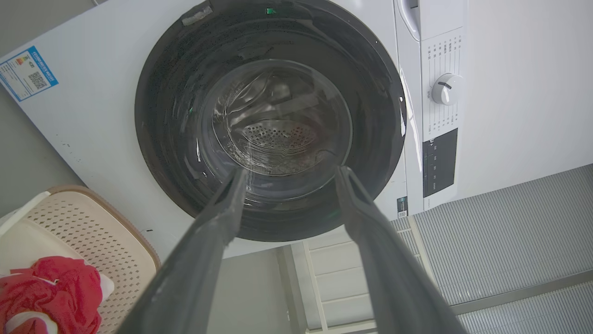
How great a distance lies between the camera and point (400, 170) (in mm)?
507

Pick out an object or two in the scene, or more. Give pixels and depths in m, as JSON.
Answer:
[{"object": "door", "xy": [270, 120], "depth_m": 0.495}]

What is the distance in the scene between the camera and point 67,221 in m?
0.425

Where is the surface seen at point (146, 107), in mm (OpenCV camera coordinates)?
(-258, -90, 389)

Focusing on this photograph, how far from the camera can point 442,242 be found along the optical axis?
1.813 meters

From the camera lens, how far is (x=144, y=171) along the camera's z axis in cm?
49.2

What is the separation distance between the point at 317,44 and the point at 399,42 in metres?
0.144

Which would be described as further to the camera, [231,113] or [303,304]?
[303,304]

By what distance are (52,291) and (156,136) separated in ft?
1.005

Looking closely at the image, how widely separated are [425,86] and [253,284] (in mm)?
1251

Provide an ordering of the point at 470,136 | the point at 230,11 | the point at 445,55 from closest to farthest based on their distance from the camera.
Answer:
the point at 230,11 < the point at 445,55 < the point at 470,136

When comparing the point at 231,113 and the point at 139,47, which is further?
the point at 231,113

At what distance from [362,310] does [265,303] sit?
83.5 cm

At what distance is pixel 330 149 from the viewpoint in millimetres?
503

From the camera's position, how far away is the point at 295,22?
34.0 centimetres

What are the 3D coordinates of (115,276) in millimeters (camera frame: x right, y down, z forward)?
(-401, 261, 490)

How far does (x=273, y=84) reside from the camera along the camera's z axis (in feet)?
1.462

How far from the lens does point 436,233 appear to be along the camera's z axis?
1868mm
